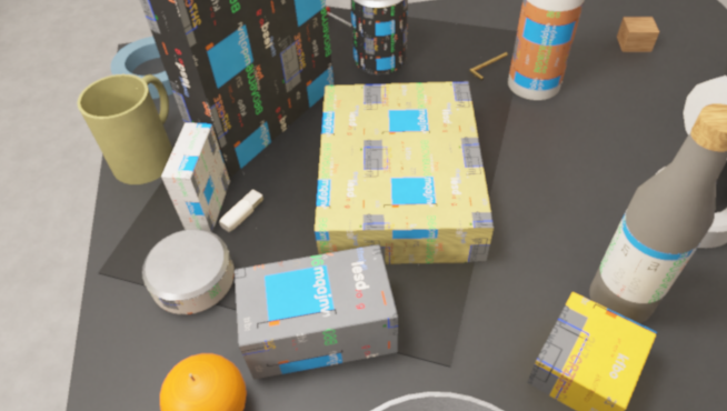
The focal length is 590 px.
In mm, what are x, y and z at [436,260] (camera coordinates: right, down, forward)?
(74, 57, 602)

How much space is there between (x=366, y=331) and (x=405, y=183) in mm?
167

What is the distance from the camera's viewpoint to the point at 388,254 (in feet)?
1.95

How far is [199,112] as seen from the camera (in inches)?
24.94

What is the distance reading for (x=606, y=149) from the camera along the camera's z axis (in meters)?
0.70

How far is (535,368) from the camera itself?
1.629 ft

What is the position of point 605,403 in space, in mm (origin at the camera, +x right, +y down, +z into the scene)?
(193, 159, 470)

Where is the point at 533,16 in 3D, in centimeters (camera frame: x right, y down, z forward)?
(19.6, -22.0, 68.5)

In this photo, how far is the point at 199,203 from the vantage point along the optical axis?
1.977 ft

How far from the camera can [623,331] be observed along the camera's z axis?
0.50m

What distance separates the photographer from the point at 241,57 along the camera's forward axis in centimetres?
62.2

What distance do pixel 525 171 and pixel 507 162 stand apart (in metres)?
0.02

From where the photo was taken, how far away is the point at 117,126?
629mm

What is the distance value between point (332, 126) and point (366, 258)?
0.626 ft

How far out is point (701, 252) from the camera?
0.60 m
